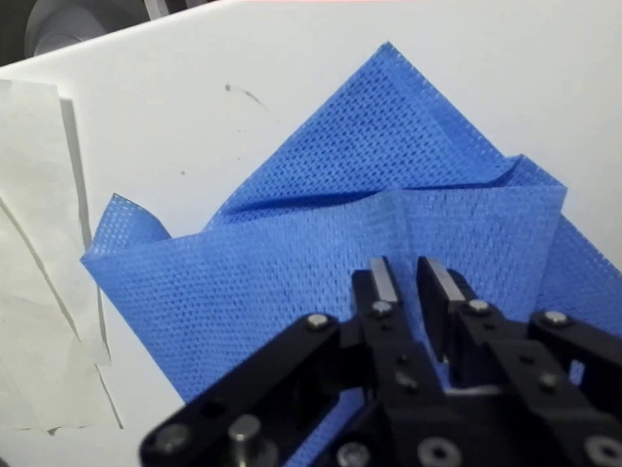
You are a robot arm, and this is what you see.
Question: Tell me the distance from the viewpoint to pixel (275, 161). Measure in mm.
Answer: 225 mm.

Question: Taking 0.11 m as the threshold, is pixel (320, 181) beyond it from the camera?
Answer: Yep.

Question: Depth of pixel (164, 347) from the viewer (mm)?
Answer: 235 mm.

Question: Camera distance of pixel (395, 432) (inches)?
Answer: 2.9 in.

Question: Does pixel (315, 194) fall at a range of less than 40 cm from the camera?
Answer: Yep.

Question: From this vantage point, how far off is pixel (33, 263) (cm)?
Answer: 29.5 cm.

